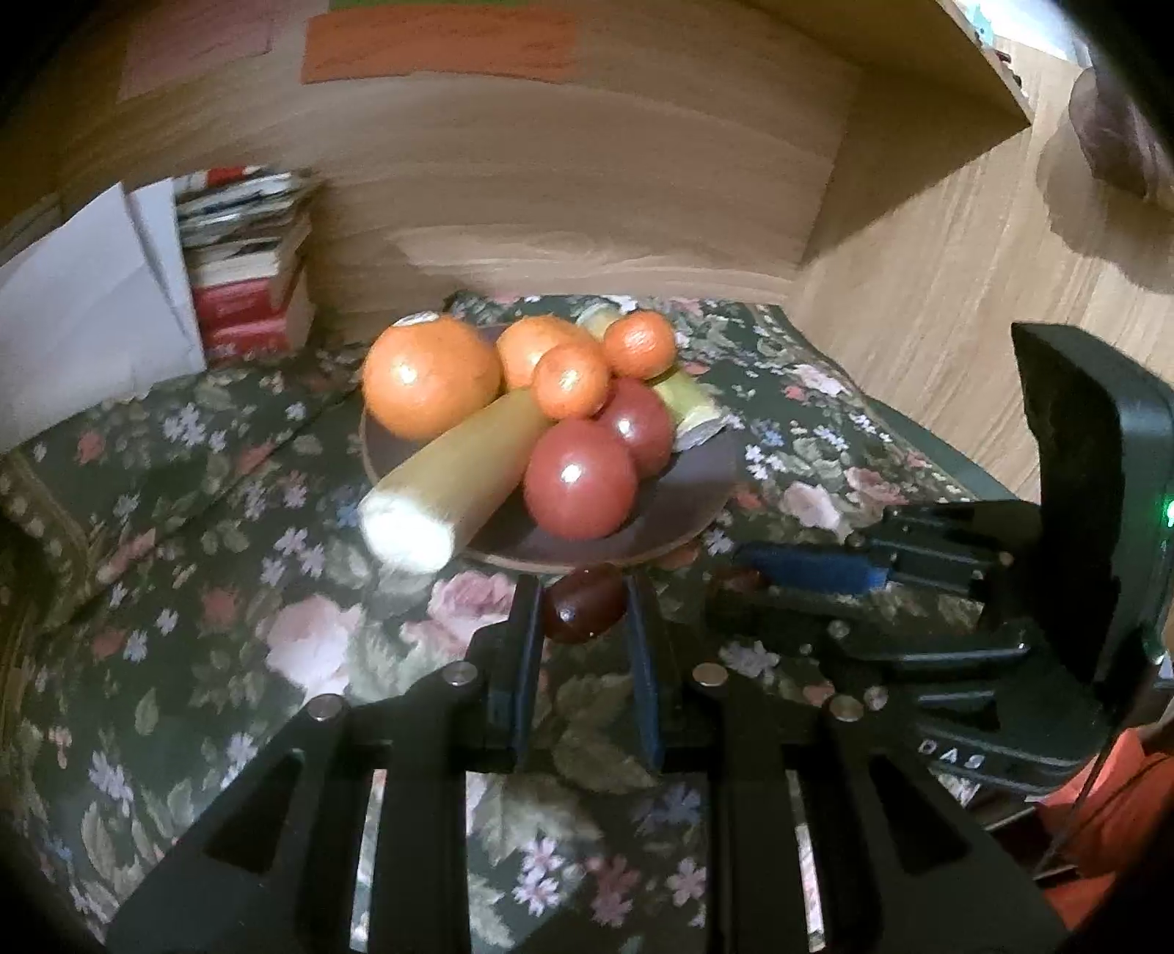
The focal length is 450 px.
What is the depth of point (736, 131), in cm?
31.8
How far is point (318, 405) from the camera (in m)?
0.216
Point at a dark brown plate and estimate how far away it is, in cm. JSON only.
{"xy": [690, 507], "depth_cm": 20.6}
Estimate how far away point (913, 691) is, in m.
0.085
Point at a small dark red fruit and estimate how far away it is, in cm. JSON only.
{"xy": [584, 613], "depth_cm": 11.2}
